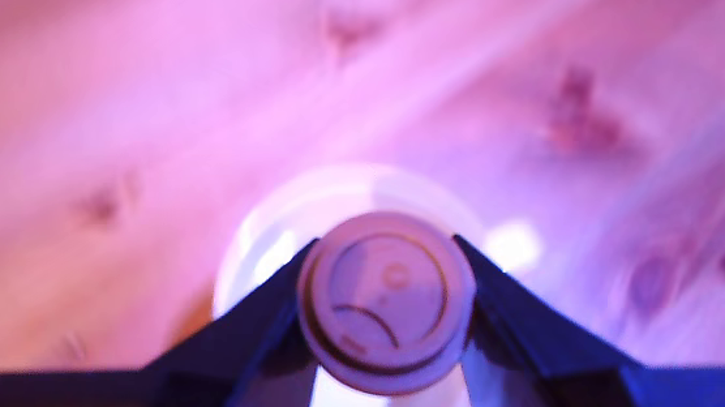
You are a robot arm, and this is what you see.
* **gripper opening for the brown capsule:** 3.0 cm.
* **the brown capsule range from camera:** 9.5 cm.
